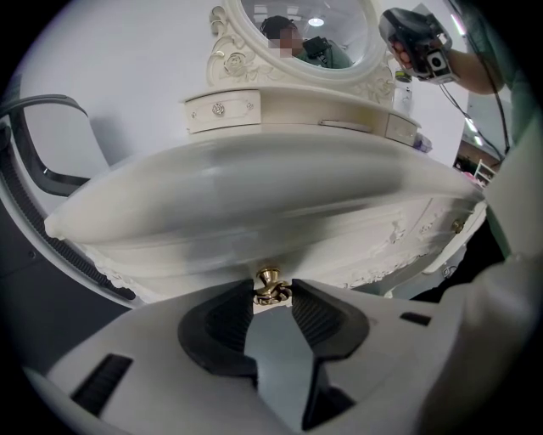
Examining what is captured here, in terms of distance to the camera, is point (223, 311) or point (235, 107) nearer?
point (223, 311)

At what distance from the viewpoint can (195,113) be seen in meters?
0.216

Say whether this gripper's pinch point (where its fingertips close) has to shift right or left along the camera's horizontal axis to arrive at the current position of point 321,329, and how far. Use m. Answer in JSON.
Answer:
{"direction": "right", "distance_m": 0.027}

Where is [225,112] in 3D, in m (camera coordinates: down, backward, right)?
(-0.229, -0.226, -0.100)

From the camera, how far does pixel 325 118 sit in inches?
12.62

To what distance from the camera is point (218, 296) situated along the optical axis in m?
0.073

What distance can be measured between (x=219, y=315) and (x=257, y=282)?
0.050 m

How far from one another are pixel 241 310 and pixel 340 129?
17.56 inches

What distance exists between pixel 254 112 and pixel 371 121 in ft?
1.273

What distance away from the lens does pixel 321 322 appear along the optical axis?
6.9 cm

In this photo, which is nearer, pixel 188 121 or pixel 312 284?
pixel 312 284

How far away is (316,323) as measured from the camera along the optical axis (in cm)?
7.4

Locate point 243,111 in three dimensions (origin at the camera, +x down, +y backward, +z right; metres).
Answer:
(-0.235, -0.235, -0.062)

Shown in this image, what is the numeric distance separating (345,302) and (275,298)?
0.196 feet

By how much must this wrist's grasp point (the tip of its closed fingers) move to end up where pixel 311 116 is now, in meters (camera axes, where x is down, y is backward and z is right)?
(-0.353, -0.207, 0.113)

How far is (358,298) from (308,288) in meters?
0.036

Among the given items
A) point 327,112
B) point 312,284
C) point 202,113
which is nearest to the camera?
point 312,284

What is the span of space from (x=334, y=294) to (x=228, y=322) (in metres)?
0.074

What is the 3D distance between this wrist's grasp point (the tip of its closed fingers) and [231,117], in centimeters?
31.7

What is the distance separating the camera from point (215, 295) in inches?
2.92

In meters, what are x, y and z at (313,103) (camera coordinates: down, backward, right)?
(-0.327, -0.286, 0.121)

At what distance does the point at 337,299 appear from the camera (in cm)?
6.6

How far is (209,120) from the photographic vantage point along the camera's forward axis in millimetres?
230

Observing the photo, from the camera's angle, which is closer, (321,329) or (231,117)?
(321,329)

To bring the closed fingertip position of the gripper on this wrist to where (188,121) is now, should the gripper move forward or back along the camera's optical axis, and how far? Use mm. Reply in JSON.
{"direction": "forward", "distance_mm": 120}

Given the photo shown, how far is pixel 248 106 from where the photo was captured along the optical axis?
0.231 m

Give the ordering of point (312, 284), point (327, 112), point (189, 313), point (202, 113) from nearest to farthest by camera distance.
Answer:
1. point (189, 313)
2. point (312, 284)
3. point (202, 113)
4. point (327, 112)
